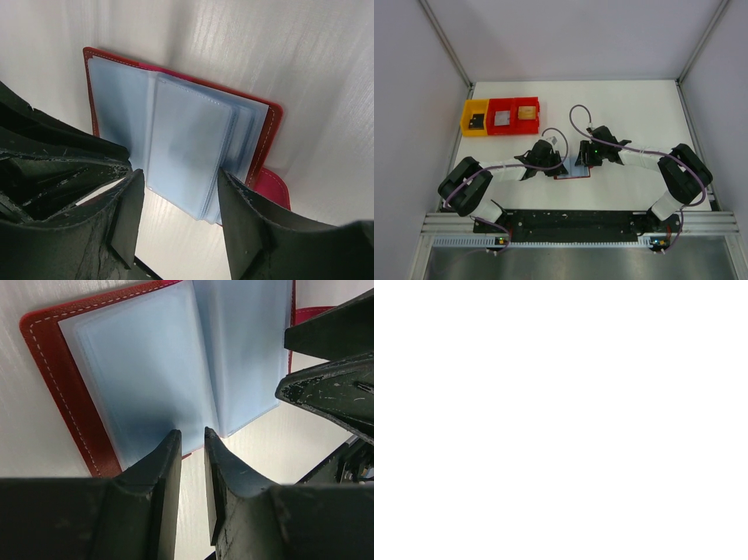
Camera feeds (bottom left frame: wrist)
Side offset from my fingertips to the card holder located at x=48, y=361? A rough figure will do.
Close to 5 cm left.
